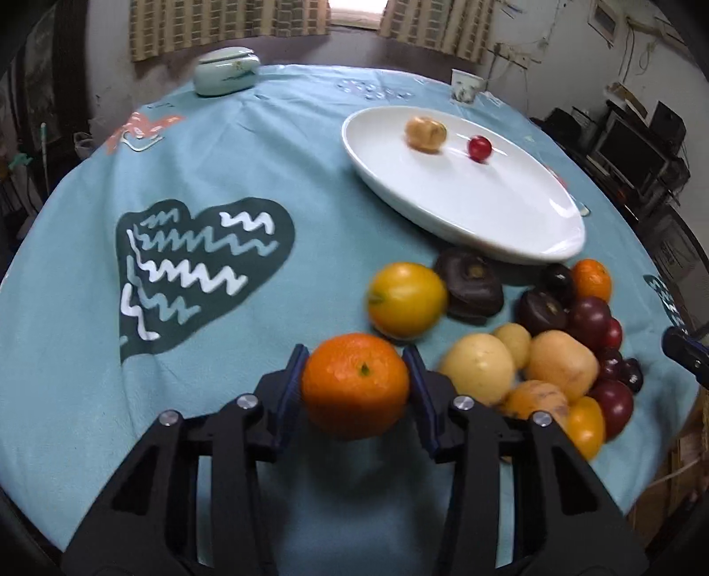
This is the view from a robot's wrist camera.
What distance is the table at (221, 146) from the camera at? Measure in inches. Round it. 9 in
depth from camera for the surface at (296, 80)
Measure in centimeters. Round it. 44 cm
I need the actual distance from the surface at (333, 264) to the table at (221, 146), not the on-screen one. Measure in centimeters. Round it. 20 cm
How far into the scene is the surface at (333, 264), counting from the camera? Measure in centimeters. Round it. 16 cm
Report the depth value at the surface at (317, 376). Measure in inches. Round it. 4 in
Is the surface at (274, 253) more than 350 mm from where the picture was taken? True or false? false
